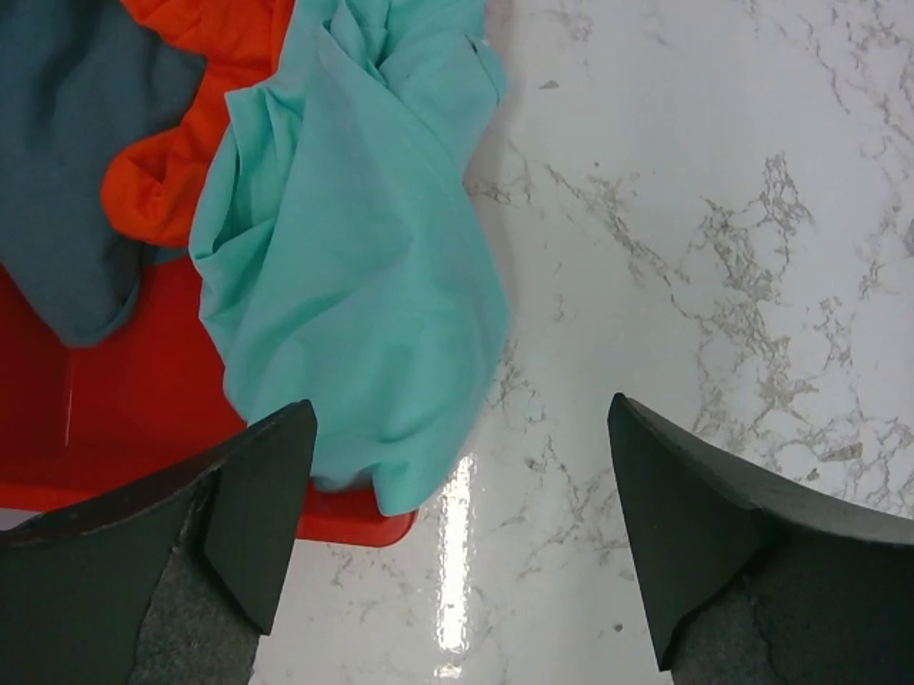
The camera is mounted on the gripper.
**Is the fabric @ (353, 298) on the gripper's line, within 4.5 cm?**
No.

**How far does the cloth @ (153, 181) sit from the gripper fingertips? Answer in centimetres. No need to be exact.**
It measures 29 cm.

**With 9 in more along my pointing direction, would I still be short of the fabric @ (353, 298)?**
No.

